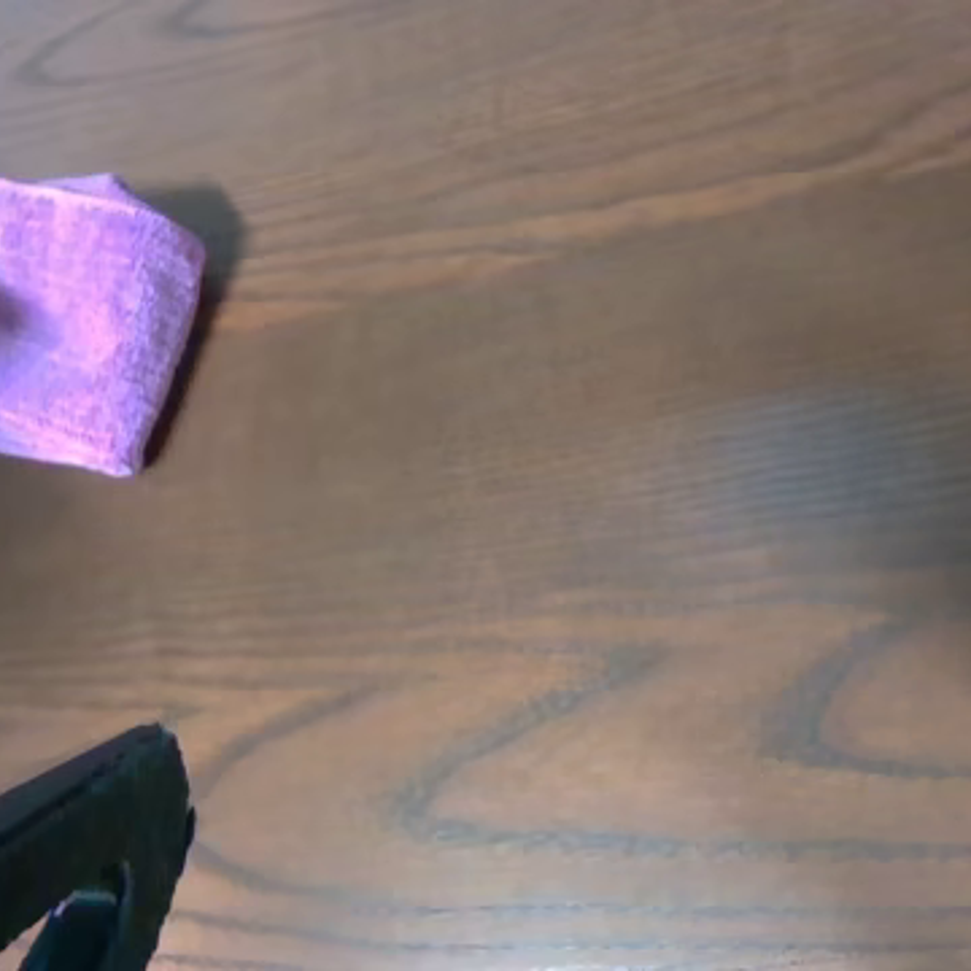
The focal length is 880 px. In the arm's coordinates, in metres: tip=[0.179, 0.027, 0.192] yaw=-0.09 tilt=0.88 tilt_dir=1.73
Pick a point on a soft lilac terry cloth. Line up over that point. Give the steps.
Soft lilac terry cloth: pixel (31, 368)
Where the gripper would land: (789, 842)
Gap right in the picture ~ -0.331 m
Gap up in the picture ~ 0.204 m
Picture right, in the arm's axes = (cos(yaw), sin(yaw)) = (cos(-0.09), sin(-0.09)) = (0.996, -0.090)
Picture up, in the arm's axes = (-sin(yaw), cos(yaw)) = (0.090, 0.996)
Move = gap right * picture right + gap up * picture up = -0.331 * (0.996, -0.090) + 0.204 * (0.090, 0.996) = (-0.311, 0.233) m
Target = tip + move = (0.179, 0.027) + (-0.311, 0.233) = (-0.132, 0.260) m
Length of the move = sqrt((-0.311)**2 + 0.233**2) = 0.389 m
Lined up before the move (within 0.02 m)? 0.389 >= 0.02, so no
